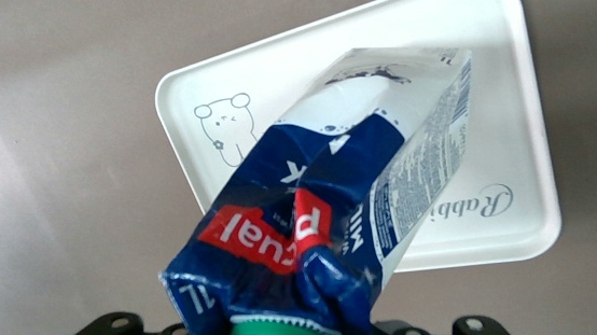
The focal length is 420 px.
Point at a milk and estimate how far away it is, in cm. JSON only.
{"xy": [341, 211], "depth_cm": 12.0}
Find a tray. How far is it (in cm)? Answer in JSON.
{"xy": [491, 93], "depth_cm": 29.5}
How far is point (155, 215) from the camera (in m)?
0.448
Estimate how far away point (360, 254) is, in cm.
12.0
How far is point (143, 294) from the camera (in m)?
0.504
